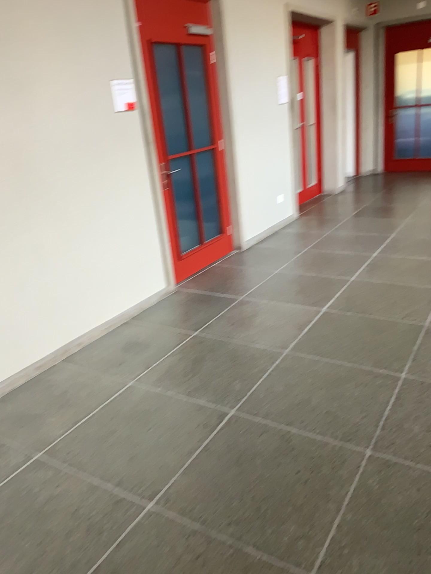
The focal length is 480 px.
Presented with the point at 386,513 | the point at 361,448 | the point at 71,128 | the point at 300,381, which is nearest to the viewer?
the point at 386,513

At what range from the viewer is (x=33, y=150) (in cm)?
288

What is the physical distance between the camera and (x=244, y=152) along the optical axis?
16.3 feet

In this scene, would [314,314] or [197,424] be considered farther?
[314,314]

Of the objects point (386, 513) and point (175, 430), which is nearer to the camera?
point (386, 513)

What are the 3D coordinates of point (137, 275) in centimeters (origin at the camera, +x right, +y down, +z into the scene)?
(-64, -8, 384)

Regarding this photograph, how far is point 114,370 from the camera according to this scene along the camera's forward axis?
300 cm

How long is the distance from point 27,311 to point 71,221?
0.66 m

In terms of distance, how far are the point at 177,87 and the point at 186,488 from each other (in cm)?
336

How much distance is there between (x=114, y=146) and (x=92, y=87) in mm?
413

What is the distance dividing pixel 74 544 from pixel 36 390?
1229 mm

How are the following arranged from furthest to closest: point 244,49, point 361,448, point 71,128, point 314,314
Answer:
point 244,49, point 314,314, point 71,128, point 361,448

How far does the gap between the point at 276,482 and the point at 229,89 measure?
379cm

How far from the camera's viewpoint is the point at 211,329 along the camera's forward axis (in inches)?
135

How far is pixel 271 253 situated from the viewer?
4875 millimetres

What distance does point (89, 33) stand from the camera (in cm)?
317

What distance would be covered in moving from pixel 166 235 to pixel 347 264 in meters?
1.67

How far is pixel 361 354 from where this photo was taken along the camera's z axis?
289 centimetres

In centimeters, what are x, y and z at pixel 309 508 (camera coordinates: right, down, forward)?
(36, 86, 185)

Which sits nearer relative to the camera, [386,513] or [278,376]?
[386,513]

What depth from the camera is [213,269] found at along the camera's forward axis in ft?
15.0

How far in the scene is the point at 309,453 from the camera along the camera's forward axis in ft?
7.02

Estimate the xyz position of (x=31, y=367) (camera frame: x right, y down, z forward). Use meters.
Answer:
(-1.17, 0.52, 3.03)
